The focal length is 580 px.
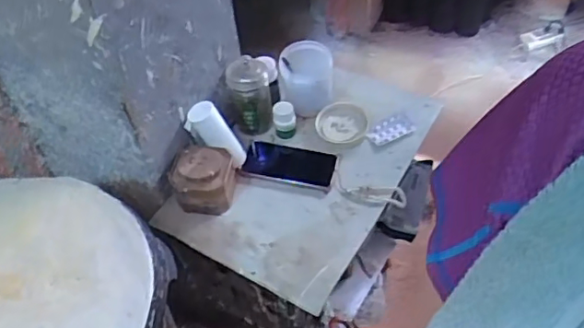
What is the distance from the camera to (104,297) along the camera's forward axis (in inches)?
28.30

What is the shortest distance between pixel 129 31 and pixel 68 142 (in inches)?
12.62

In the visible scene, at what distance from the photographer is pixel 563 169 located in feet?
0.83

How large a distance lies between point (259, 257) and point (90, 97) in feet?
1.20

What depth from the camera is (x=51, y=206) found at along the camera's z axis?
30.86 inches

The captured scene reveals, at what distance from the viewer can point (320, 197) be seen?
1034 mm

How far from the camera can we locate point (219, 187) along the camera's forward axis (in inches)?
38.28

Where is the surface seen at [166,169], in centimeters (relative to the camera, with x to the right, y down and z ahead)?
(-21.9, 1.0, 101.2)

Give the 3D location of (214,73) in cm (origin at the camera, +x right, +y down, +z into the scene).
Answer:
(-14.0, -16.3, 104.4)

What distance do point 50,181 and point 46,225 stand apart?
8.1 centimetres

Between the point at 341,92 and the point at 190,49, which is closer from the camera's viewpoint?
the point at 190,49

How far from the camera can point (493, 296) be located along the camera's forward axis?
26.7 cm

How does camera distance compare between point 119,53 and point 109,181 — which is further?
point 109,181

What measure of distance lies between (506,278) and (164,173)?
81.4 cm

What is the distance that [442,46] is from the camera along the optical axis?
8.999ft

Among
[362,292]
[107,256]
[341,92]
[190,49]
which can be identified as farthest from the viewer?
[362,292]

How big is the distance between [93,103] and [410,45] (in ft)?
7.12

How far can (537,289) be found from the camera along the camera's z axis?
0.25 metres

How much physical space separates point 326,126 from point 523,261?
89.0cm

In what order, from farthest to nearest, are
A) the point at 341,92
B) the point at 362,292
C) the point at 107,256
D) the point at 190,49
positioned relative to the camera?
the point at 362,292 > the point at 341,92 > the point at 190,49 > the point at 107,256

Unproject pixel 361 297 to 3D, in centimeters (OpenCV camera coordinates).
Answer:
(15.9, 30.4, 132.3)

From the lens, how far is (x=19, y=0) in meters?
0.78

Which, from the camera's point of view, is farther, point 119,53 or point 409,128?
point 409,128
